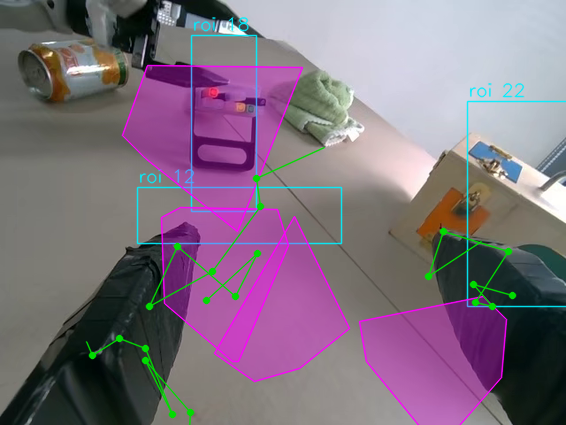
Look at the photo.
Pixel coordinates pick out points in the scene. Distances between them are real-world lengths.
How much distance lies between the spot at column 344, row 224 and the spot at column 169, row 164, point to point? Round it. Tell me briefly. Around 21 centimeters, point to point.
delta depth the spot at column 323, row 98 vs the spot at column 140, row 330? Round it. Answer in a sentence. It's 48 centimeters farther away.
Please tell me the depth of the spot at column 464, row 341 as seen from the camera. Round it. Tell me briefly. About 8 centimeters.
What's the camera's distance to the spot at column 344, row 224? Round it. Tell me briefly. Depth: 41 centimeters.
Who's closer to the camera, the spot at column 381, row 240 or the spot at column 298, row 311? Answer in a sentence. The spot at column 298, row 311 is closer to the camera.
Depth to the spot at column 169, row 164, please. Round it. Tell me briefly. Around 39 centimeters.
